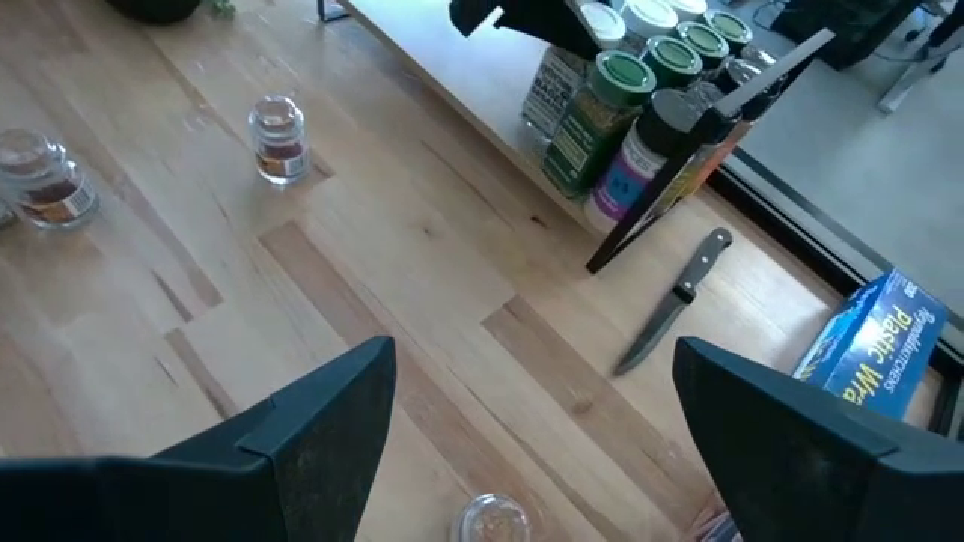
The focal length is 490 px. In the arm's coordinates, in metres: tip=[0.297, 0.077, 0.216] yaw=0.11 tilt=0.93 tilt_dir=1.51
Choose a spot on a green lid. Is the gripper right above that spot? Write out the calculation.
Green lid: at (621, 77)
Where the gripper would land: (427, 491)
Gap right in the image ≈ 0.098 m
Gap up in the image ≈ 0.242 m
Image right, in the arm's axes = (cos(yaw), sin(yaw)) = (cos(0.11), sin(0.11)) = (0.994, 0.110)
Image up, in the arm's axes = (-sin(yaw), cos(yaw)) = (-0.110, 0.994)
Move = gap right · image right + gap up · image up = 0.098 · (0.994, 0.110) + 0.242 · (-0.110, 0.994) = (0.071, 0.251) m
New position = tip + move = (0.297, 0.077) + (0.071, 0.251) = (0.368, 0.328) m
Length of the move = √(0.071² + 0.251²) = 0.261 m
Lined up (within 0.02 m)? 0.261 ≥ 0.02, so no
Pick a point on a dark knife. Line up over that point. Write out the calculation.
Dark knife: at (681, 295)
Where the gripper would land: (427, 491)
Gap right in the image ≈ 0.212 m
Gap up in the image ≈ 0.165 m
Image right, in the arm's axes = (cos(yaw), sin(yaw)) = (cos(0.11), sin(0.11)) = (0.994, 0.110)
Image up, in the arm's axes = (-sin(yaw), cos(yaw)) = (-0.110, 0.994)
Move = gap right · image right + gap up · image up = 0.212 · (0.994, 0.110) + 0.165 · (-0.110, 0.994) = (0.193, 0.187) m
New position = tip + move = (0.297, 0.077) + (0.193, 0.187) = (0.490, 0.264) m
Length of the move = √(0.193² + 0.187²) = 0.269 m
Lined up already (within 0.02 m)? 0.269 ≥ 0.02, so no
